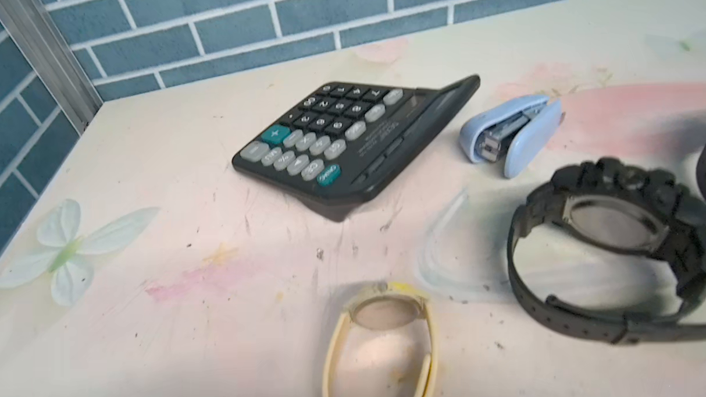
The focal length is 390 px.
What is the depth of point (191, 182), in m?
0.29
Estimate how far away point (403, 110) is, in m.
0.26
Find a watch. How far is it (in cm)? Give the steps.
Location: (623, 208)
Endpoints: (616, 159), (625, 342)
Apparent span = √((625 − 616)² + (342 − 159)²) = 183 px
Real span ≈ 7.0 cm
Distance from the camera = focal length × real span ÷ apparent span = 390 × 7.0 ÷ 183 = 14.9 cm
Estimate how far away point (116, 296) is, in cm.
23.4
